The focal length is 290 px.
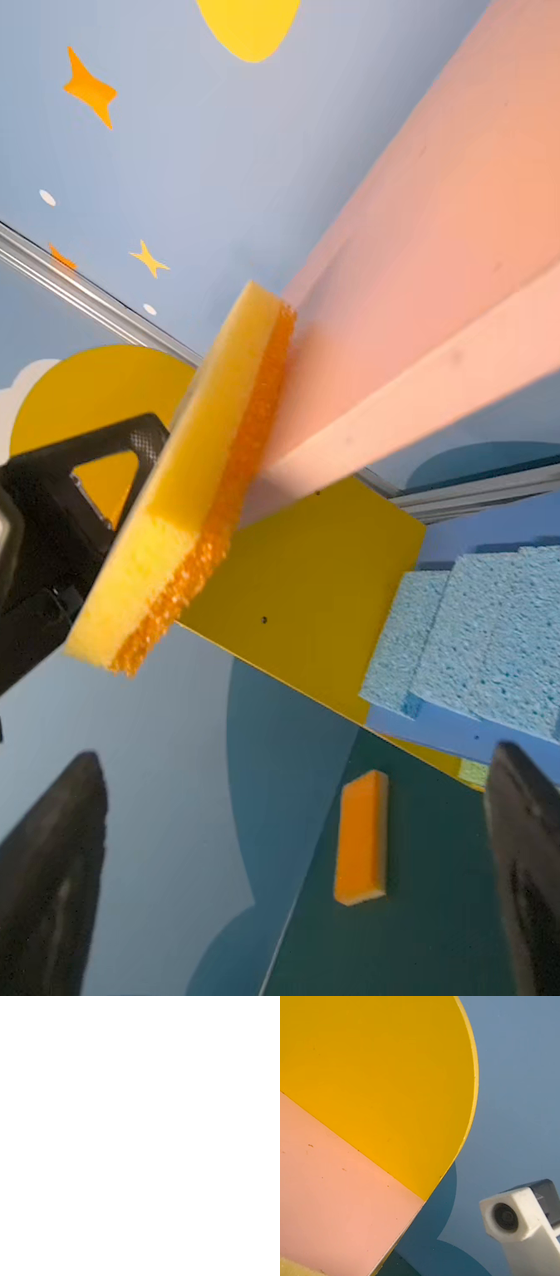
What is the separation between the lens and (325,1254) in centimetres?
15.2

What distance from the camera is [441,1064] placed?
21.8 centimetres

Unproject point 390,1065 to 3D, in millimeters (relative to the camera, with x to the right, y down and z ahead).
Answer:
(-25, -49, 229)

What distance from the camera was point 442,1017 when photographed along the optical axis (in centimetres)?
21.1

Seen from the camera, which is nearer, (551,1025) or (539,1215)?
(539,1215)

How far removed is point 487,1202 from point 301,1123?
156 millimetres

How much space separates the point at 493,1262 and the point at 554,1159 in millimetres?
246

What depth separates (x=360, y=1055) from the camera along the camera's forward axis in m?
0.23

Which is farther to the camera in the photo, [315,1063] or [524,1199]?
[315,1063]

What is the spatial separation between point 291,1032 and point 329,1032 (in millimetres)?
41

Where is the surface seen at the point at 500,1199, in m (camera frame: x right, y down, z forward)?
(0.049, 0.040, 0.207)

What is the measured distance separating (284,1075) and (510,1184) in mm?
517

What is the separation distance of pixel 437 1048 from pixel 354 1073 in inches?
2.69

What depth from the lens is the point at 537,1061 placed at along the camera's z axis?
0.61 m

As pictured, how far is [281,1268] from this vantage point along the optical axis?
0.339ft

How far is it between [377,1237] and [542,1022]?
530 millimetres

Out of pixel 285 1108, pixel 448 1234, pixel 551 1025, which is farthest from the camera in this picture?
pixel 448 1234

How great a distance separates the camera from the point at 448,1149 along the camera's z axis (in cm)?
23.0

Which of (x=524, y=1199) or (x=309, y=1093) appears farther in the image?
(x=309, y=1093)

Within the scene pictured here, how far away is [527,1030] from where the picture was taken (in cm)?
61.0

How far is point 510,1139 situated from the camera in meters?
0.64

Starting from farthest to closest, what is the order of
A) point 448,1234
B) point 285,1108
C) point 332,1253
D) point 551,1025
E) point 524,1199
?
1. point 448,1234
2. point 551,1025
3. point 285,1108
4. point 524,1199
5. point 332,1253

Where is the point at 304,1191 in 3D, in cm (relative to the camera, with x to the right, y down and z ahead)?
(-7.6, 3.4, 17.9)
